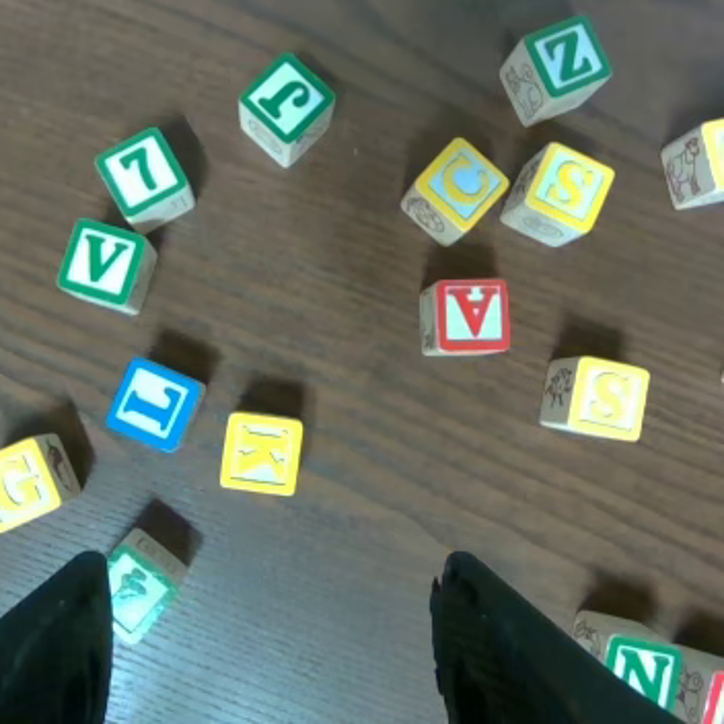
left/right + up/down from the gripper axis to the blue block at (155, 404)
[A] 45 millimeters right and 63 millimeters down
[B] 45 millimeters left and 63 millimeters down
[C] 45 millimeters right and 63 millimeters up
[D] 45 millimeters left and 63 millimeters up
B
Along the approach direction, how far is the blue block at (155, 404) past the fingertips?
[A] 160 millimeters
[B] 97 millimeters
A
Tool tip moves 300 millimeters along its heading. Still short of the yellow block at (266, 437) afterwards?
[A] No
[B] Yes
A
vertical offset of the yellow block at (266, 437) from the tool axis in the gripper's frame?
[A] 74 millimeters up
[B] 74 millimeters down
B
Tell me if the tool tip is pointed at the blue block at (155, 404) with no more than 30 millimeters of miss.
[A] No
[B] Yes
A
